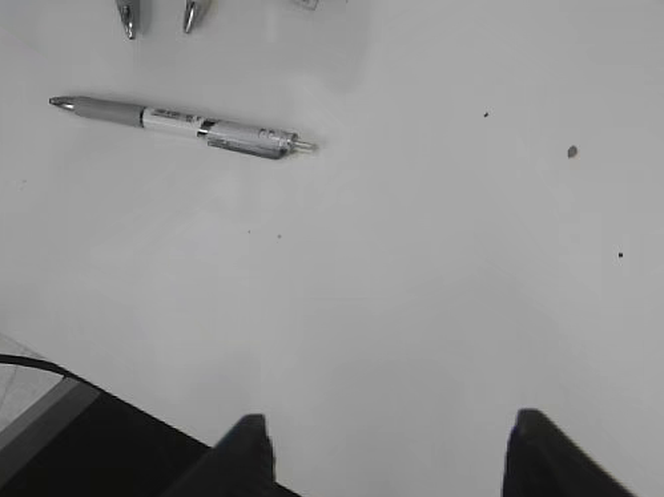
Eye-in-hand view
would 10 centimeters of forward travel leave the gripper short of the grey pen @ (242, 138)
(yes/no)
Yes
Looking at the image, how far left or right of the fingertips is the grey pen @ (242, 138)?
2.9 inches to the left
